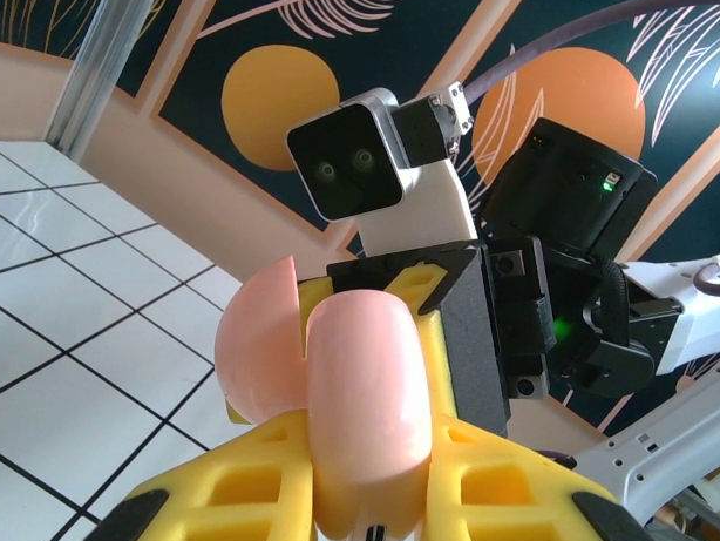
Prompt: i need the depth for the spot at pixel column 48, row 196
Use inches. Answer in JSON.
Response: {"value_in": 21.7}

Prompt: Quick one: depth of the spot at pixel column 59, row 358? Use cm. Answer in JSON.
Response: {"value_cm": 37.5}

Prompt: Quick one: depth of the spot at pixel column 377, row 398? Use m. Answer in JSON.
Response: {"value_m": 0.069}

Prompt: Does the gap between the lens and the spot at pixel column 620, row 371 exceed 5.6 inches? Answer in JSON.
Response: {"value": true}

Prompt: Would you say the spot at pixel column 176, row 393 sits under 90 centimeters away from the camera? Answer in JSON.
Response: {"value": true}

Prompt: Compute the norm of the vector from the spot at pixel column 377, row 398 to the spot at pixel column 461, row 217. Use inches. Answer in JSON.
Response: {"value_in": 5.0}

